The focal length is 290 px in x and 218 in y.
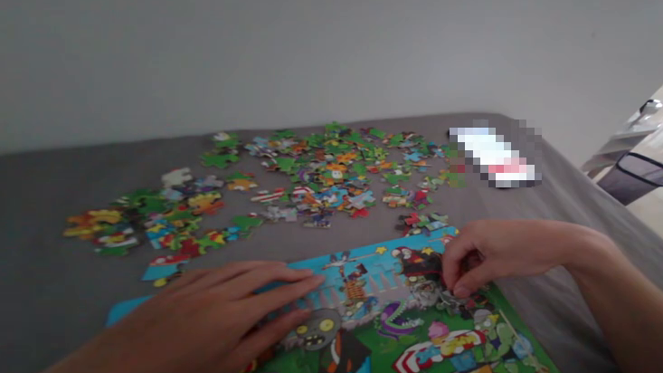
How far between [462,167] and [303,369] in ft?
1.175

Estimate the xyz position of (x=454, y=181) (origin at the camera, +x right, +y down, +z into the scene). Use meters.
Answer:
(0.155, -0.010, 0.349)

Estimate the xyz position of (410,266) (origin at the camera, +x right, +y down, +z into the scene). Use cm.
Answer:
(7.4, 10.4, 26.9)

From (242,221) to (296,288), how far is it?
119 millimetres

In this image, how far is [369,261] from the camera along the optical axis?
27.9 centimetres

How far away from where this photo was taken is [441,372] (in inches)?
7.55

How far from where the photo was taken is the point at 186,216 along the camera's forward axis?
337mm

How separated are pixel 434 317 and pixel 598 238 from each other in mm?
159

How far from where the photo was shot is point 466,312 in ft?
0.725

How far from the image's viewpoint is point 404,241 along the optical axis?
29.1 cm

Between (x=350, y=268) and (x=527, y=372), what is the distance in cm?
18.8

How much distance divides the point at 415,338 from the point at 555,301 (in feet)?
0.476

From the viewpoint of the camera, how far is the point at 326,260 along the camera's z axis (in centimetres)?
28.7

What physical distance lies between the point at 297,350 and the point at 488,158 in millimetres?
366

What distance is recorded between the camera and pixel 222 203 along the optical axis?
1.142 feet

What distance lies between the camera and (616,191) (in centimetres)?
91.2

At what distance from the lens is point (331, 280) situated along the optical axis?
269mm

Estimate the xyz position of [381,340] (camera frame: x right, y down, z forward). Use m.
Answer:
(0.037, 0.163, 0.220)
